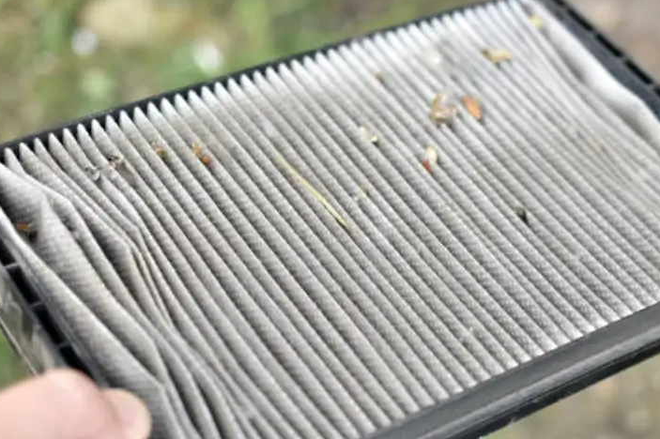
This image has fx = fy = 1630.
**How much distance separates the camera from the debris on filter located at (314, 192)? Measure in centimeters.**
53.5 centimeters

